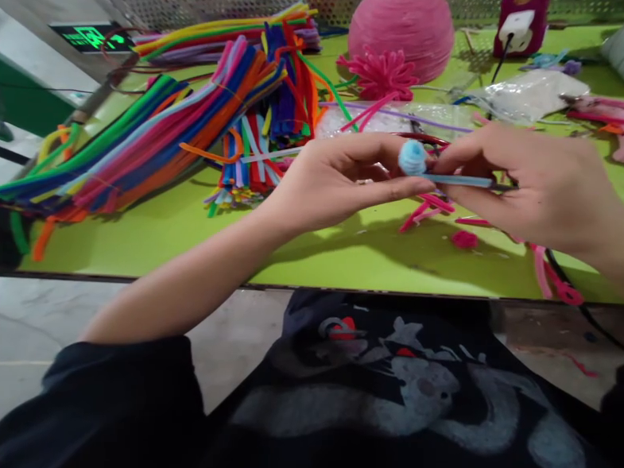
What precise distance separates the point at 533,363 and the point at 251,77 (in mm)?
1368

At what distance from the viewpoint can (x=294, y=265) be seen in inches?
10.55

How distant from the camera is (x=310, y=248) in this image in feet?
0.893

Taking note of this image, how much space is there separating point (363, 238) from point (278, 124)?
0.702 feet

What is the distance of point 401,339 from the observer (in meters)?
0.280

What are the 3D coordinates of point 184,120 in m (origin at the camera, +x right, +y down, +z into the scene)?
(-0.141, -0.173, 0.318)

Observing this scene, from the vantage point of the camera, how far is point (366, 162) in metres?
0.193

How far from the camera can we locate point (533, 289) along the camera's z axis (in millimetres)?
195

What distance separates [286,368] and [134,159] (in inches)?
12.91

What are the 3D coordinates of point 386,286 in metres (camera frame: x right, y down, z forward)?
(0.074, 0.067, 0.235)

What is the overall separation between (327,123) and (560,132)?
31.2 cm

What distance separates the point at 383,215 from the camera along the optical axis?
270mm

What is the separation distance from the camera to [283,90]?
338 mm

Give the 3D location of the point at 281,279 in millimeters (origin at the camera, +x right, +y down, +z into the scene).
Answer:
(-28, 60, 266)

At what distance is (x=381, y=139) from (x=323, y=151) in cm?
3.8

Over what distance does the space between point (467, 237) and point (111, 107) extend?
62.3 centimetres

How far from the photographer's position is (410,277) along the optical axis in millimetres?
232

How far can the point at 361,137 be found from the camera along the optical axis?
14.8 centimetres
